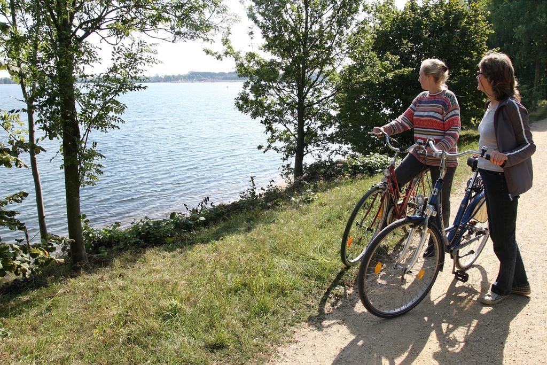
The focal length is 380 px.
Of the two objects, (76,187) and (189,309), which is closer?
(189,309)

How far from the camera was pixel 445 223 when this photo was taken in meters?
4.61

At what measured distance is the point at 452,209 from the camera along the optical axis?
6578mm

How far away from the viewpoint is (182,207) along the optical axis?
565 inches

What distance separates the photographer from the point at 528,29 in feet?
78.4

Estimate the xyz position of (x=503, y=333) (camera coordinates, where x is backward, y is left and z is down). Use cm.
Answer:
(-335, -201, 131)

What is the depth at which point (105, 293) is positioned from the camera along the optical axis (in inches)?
181

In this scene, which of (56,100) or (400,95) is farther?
(400,95)

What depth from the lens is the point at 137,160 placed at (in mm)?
21500

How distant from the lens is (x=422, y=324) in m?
3.55

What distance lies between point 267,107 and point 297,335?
36.9 feet

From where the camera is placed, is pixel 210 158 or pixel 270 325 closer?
pixel 270 325

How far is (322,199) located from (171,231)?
3.31m

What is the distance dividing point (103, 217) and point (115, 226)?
4.64 metres

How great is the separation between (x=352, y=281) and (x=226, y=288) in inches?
55.0

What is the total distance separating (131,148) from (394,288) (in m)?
23.6

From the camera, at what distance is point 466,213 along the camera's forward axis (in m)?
4.05

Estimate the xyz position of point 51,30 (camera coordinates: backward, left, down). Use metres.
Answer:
(-5.98, 3.46, -2.37)

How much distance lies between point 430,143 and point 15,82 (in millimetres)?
6496

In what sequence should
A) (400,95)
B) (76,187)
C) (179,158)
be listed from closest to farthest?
(76,187) < (400,95) < (179,158)

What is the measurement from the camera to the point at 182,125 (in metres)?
36.0

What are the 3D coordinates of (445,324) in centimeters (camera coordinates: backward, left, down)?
(-352, -157, 130)

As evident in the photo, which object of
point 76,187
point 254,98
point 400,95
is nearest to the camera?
point 76,187
